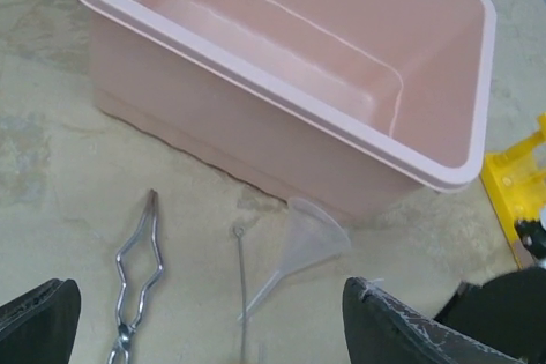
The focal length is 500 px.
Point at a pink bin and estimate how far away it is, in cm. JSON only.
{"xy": [293, 39], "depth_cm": 49.2}
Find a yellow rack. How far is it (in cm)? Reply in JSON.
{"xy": [514, 177], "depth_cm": 51.9}
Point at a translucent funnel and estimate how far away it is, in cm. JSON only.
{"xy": [318, 240], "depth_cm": 42.5}
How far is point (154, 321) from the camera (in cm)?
35.9
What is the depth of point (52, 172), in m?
0.379
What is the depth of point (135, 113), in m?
0.390
